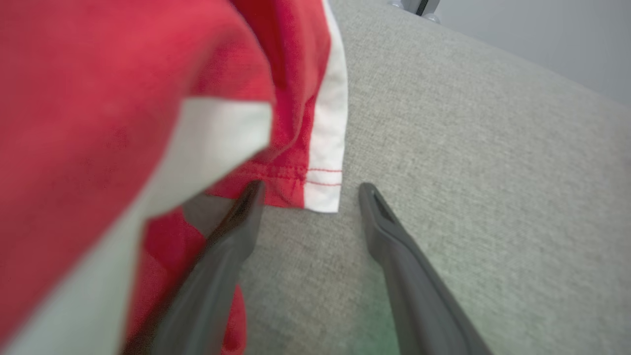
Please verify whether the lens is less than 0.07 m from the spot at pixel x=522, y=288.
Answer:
nope
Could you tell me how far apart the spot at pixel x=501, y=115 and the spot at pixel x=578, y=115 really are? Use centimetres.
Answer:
Straight line: 7.5 cm.
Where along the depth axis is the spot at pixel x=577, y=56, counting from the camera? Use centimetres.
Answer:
Looks like 36.9 cm.
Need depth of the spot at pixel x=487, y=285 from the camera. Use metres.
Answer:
The spot at pixel x=487, y=285 sits about 0.089 m away.
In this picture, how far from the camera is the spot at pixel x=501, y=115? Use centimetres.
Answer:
The spot at pixel x=501, y=115 sits about 14.1 cm away.
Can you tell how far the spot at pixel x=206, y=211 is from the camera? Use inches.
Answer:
Its depth is about 3.6 in.
